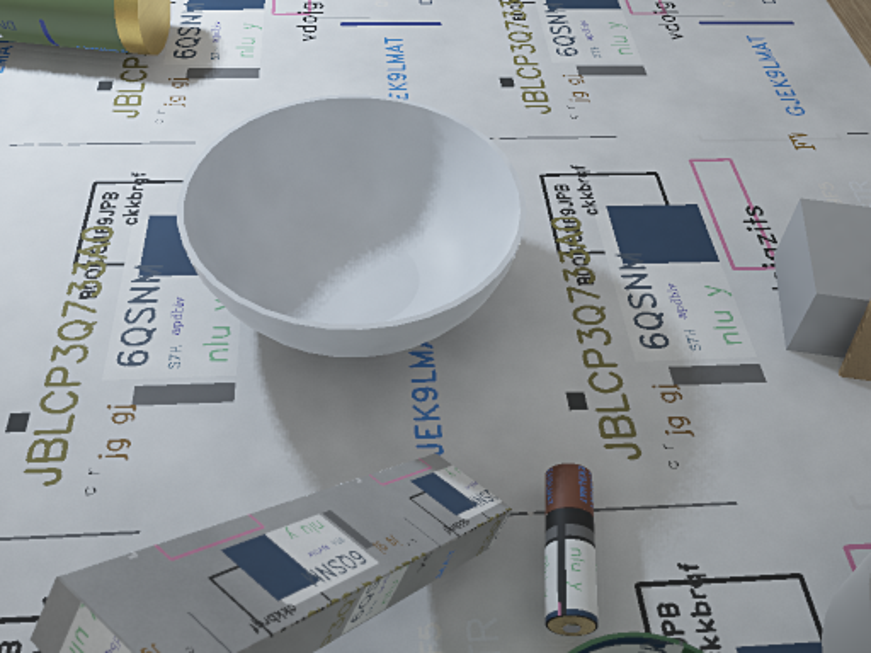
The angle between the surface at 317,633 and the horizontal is 90 deg.
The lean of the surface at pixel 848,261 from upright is 90 deg.
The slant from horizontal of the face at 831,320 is 90 deg.
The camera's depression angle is 50 deg.
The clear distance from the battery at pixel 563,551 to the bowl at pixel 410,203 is 3 in.
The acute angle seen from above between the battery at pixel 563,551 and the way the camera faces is 1 deg.
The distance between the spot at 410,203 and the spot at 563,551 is 9 in.
